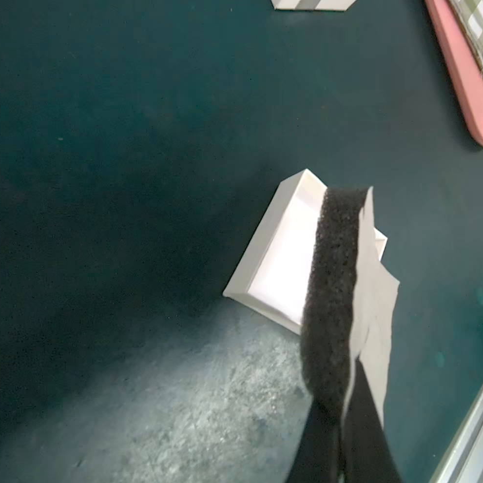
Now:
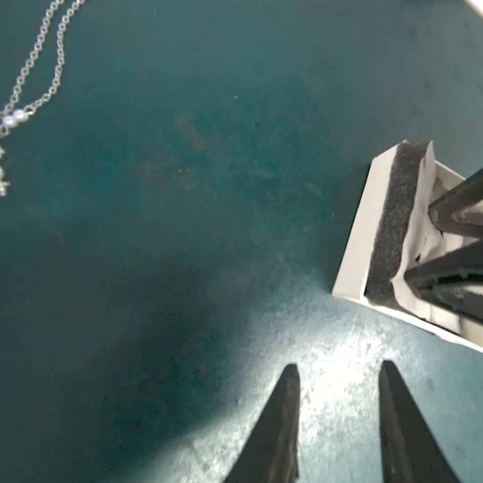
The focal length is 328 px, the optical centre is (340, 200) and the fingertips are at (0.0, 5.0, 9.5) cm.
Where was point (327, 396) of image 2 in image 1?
[189, 429]
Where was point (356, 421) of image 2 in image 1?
[222, 445]
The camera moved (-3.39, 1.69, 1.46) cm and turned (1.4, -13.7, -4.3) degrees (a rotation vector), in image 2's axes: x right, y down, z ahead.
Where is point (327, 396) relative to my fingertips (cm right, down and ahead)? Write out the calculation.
In image 1: (189, 429)
Lens distortion: small
Without the rotation = (189, 429) rotated by (-1.4, 13.7, 4.3) degrees = (259, 413)
Disparity in x = 259 − 327 = -68 px
Pixels from centre = 259 − 340 = -81 px
Depth = (focal length × move right − pixels from centre × move ahead) ÷ disparity = (328 × (-3.39) − (-81) × 1.46) ÷ (-68) = (-1111.92 − (-118.26)) ÷ (-68) = -993.66 ÷ (-68) = 14.6 cm
Right of the camera ≈ -0.6 cm
Down from the camera ≈ 8.2 cm
From the fingertips = (right, down, depth) − fingertips = (-0.6, 8.2, 14.6) − (0.0, 5.0, 9.5) = (-0.6, 3.2, 5.1) cm
If I closed now, would that point be between the fingertips? no
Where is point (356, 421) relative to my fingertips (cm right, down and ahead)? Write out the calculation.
In image 1: (222, 445)
Lens distortion: small
Without the rotation = (222, 445) rotated by (-1.4, 13.7, 4.3) degrees = (287, 436)
Disparity in x = 287 − 356 = -69 px
Pixels from centre = 287 − 340 = -53 px
Depth = (focal length × move right − pixels from centre × move ahead) ÷ disparity = (328 × (-3.39) − (-53) × 1.46) ÷ (-69) = (-1111.92 − (-77.38)) ÷ (-69) = -1034.54 ÷ (-69) = 15.0 cm
Right of the camera ≈ 0.8 cm
Down from the camera ≈ 9.5 cm
From the fingertips = (right, down, depth) − fingertips = (0.8, 9.5, 15.0) − (0.0, 5.0, 9.5) = (0.8, 4.5, 5.5) cm
If I closed now, would that point be between the fingertips? no
